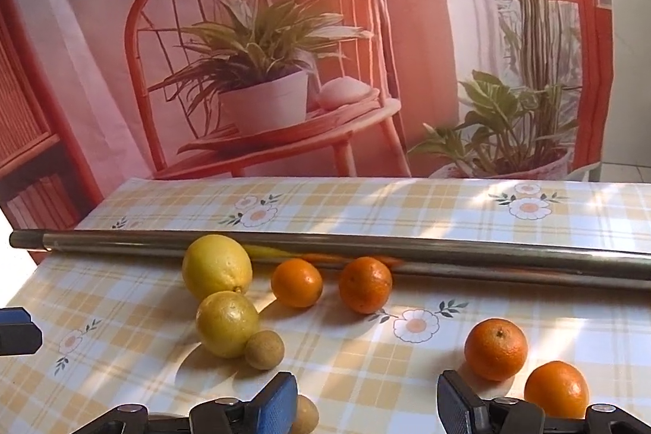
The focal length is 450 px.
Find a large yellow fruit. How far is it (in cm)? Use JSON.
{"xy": [217, 264], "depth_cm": 32.1}
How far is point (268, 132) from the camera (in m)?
0.677
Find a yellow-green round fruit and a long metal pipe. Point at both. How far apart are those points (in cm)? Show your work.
Yellow-green round fruit: pixel (263, 353), depth ~ 28.3 cm
Long metal pipe: pixel (537, 264), depth ~ 29.1 cm
Offset across the image ~ 19.4 cm
Depth offset = 29.1 - 28.3 = 0.8 cm
Distance = sqrt(offset across the image**2 + depth offset**2) = sqrt(19.4**2 + 0.8**2) = 19.4 cm
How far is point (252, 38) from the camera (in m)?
0.577
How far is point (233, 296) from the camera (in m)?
0.298
